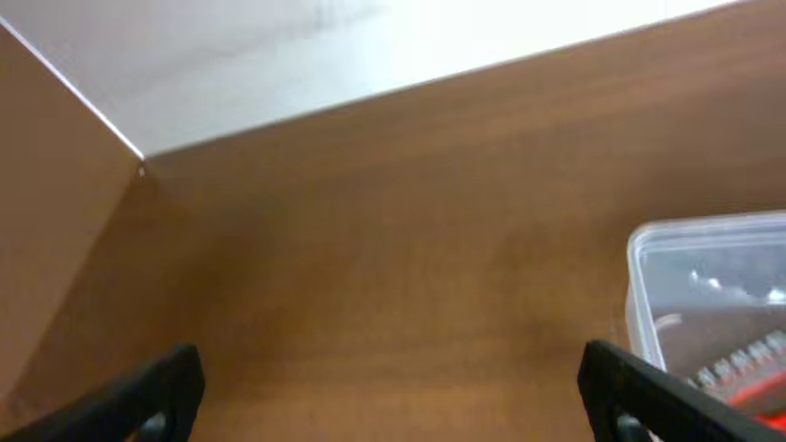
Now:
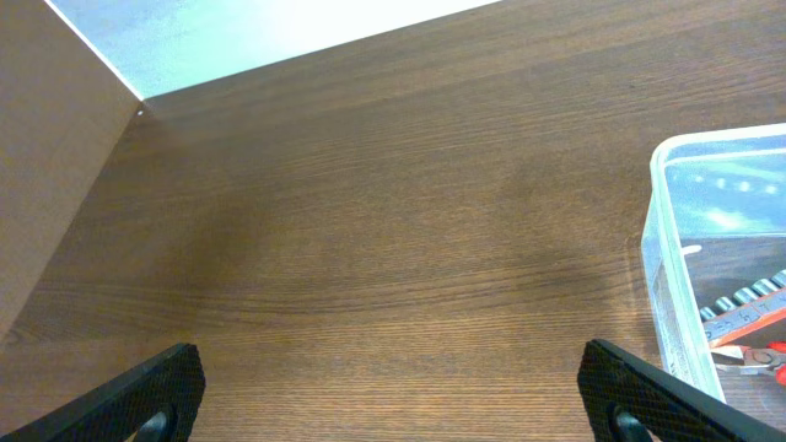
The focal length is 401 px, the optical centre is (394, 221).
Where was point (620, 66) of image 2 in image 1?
[600, 137]
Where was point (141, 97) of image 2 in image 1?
[142, 154]
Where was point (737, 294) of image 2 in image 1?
[717, 365]
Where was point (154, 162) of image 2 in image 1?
[154, 221]
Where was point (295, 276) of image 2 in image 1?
[295, 343]
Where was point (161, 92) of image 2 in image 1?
[161, 149]
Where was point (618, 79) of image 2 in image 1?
[598, 149]
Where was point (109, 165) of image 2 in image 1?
[109, 222]
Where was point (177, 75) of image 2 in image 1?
[178, 133]
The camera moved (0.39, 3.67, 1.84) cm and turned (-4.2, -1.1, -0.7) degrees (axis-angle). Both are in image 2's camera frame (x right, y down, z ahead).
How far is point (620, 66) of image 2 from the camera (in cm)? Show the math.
Same point in image 1: (600, 137)
Lens distortion: small
Corrected for the turn = (600, 137) rotated by (4.2, 1.1, 0.7) degrees = (615, 107)
Parallax in y = 107 - 66 = 41 px
Pixels from centre = 107 - 221 = -114 px
Depth = (focal length * move down - pixels from centre * move ahead) / parallax = (401 * 3.67 - (-114) * 1.84) / 41 = (1471.67 - (-209.76)) / 41 = 1681.43 / 41 = 41.0 cm
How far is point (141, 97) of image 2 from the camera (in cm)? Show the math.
Same point in image 1: (142, 154)
Lens distortion: small
Corrected for the turn = (142, 154) rotated by (4.2, 1.1, 0.7) degrees = (150, 121)
Parallax in y = 121 - 97 = 24 px
Pixels from centre = 121 - 221 = -100 px
Depth = (focal length * move down - pixels from centre * move ahead) / parallax = (401 * 3.67 - (-100) * 1.84) / 24 = (1471.67 - (-184)) / 24 = 1655.67 / 24 = 69.0 cm
